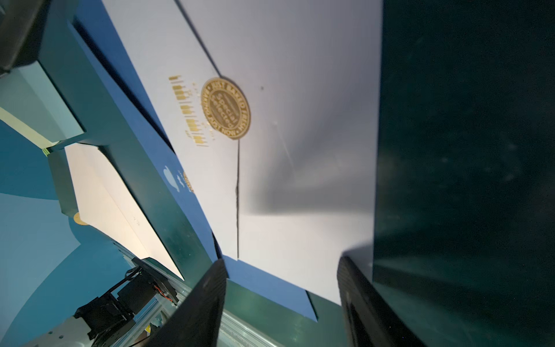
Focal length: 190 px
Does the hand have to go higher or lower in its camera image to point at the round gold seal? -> up
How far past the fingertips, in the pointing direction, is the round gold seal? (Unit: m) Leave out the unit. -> 0.026
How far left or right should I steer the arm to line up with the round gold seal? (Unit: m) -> 0.025 to the left
